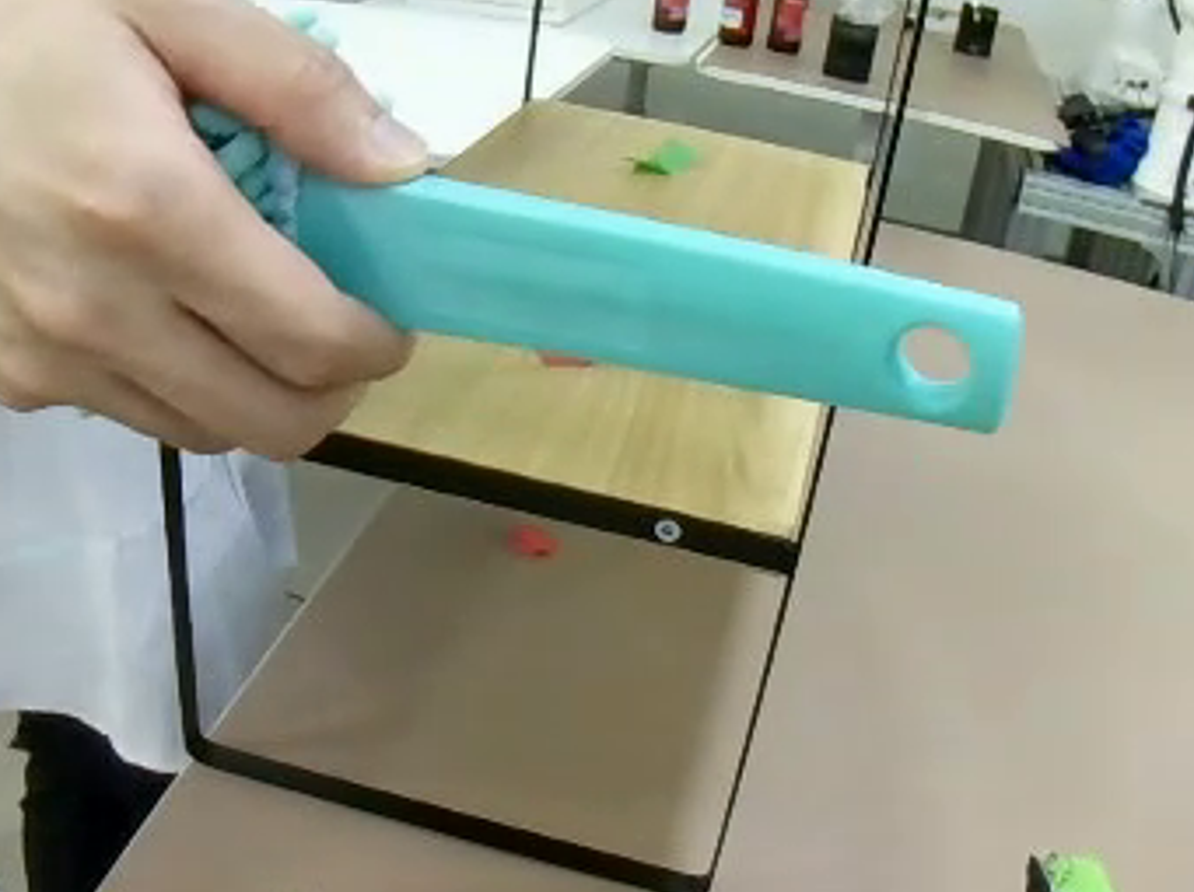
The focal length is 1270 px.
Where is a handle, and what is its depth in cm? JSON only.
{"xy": [449, 257], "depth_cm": 22.3}
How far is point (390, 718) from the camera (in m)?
0.515
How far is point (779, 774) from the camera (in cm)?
51.2
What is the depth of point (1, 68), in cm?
19.9
